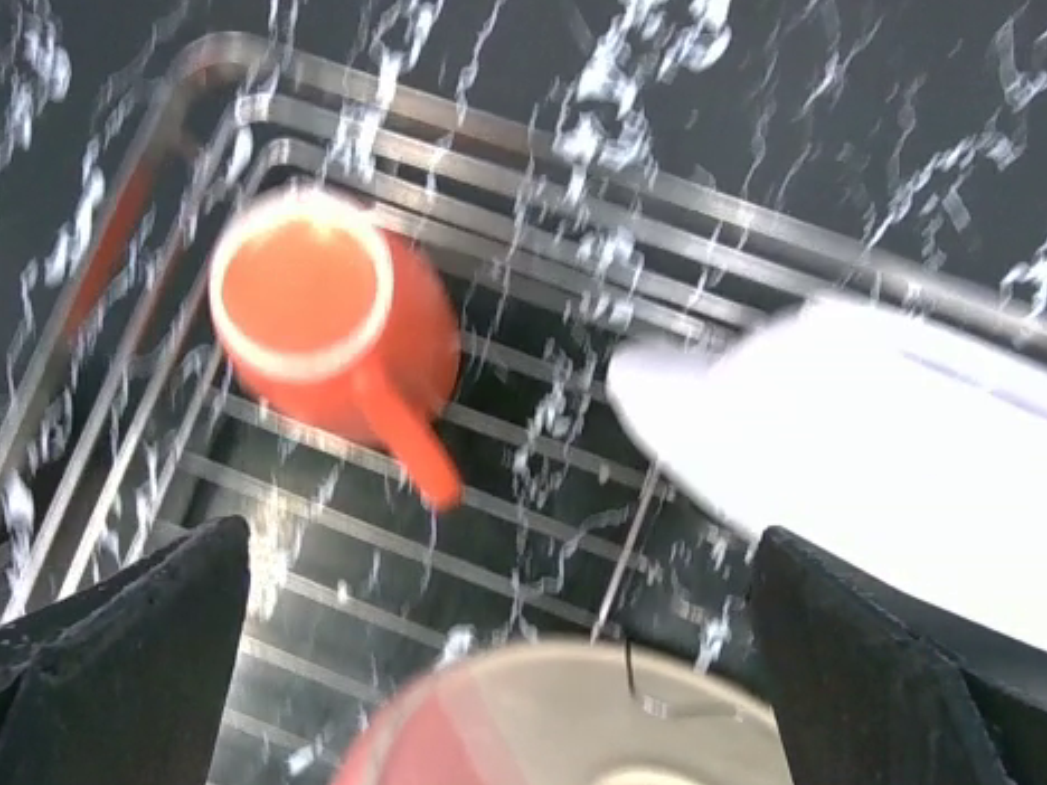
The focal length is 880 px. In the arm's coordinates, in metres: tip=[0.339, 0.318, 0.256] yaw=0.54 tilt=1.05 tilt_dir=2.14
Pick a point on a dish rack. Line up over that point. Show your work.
Dish rack: pixel (564, 258)
Going straight down, the gripper lands at: (526, 574)
Offset right in the picture ≈ 0.018 m
Offset up in the picture ≈ 0.143 m
Picture right, in the arm's axes = (cos(yaw), sin(yaw)) = (cos(0.54), sin(0.54)) = (0.858, 0.514)
Picture up, in the arm's axes = (-sin(yaw), cos(yaw)) = (-0.514, 0.858)
Move = offset right × picture right + offset up × picture up = 0.018 × (0.858, 0.514) + 0.143 × (-0.514, 0.858) = (-0.058, 0.132) m
New position = tip + move = (0.339, 0.318) + (-0.058, 0.132) = (0.281, 0.450) m
Length of the move = √((-0.058)² + 0.132²) = 0.144 m
Lined up before the move (within 0.02 m)? 0.144 ≥ 0.02, so no
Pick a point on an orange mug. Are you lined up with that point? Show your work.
Orange mug: pixel (336, 323)
Going straight down, the gripper lands at: (526, 574)
Offset right in the picture ≈ -0.054 m
Offset up in the picture ≈ 0.075 m
Picture right, in the arm's axes = (cos(yaw), sin(yaw)) = (cos(0.54), sin(0.54)) = (0.858, 0.514)
Picture up, in the arm's axes = (-sin(yaw), cos(yaw)) = (-0.514, 0.858)
Move = offset right × picture right + offset up × picture up = -0.054 × (0.858, 0.514) + 0.075 × (-0.514, 0.858) = (-0.085, 0.037) m
New position = tip + move = (0.339, 0.318) + (-0.085, 0.037) = (0.254, 0.355) m
Length of the move = √((-0.085)² + 0.037²) = 0.093 m
Lined up (within 0.02 m)? 0.093 ≥ 0.02, so no
